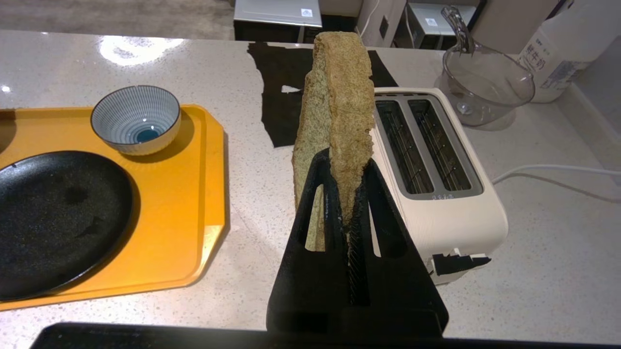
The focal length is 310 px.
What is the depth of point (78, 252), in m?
0.381
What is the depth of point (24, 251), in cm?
37.4
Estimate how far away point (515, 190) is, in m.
0.539
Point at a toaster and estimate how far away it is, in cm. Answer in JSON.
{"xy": [449, 205], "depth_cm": 29.8}
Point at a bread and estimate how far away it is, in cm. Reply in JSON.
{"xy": [337, 124], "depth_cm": 9.3}
